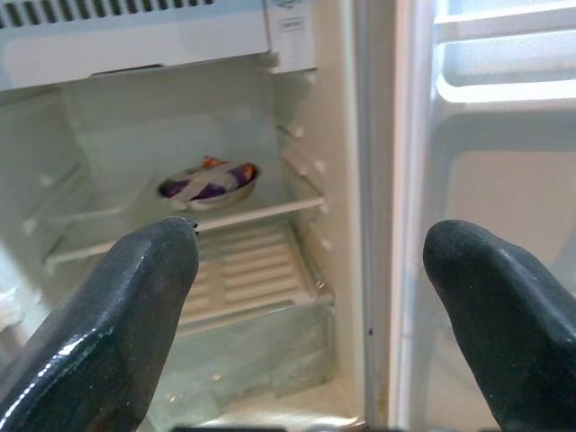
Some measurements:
Input: Relative to the camera, is the point at (237,233) farther off than the point at (516,363)?
Output: yes
Input: Compare the depth of the point at (206,310) and the point at (552,296); which is closer to the camera?
Output: the point at (552,296)
Input: the point at (310,275) vs the point at (48,17), which is further away
Output: the point at (310,275)
Input: How far is the point at (516,363) from the point at (153,175)?
Output: 24.4 in
Input: Find the distance between the point at (153,175) and the camera.
Output: 24.3 in
